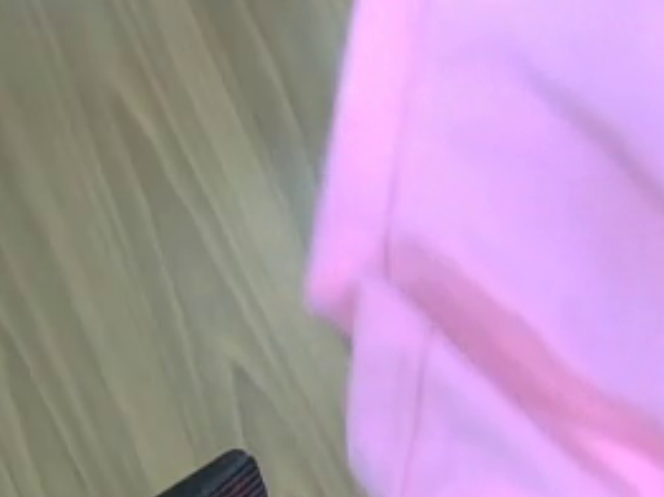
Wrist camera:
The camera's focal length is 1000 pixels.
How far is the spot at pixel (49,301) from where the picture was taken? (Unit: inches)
13.9 in.
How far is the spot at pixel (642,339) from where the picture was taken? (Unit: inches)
10.7 in.
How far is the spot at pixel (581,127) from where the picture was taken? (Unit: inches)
11.1 in.
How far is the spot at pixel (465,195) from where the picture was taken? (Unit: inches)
11.6 in.
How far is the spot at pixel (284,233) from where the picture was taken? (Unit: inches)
12.6 in.
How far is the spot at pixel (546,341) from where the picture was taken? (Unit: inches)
11.1 in.
